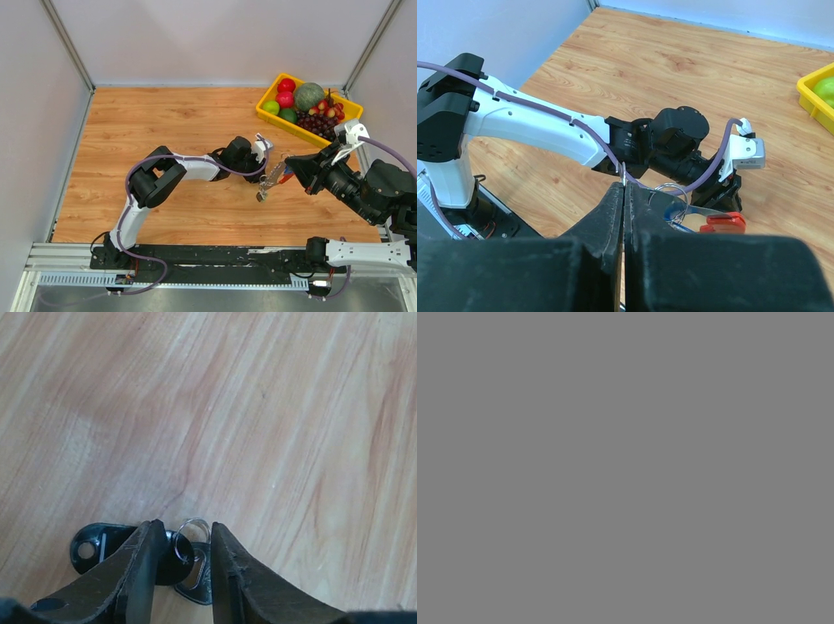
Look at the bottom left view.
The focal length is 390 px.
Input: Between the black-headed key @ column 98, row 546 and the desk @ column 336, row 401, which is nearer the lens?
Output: the black-headed key
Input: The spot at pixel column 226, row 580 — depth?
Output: about 0.092 m
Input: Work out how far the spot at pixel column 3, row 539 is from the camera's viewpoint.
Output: about 0.134 m
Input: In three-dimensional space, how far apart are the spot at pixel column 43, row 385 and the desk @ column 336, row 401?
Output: about 0.138 m
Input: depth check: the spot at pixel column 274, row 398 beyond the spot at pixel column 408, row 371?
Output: no
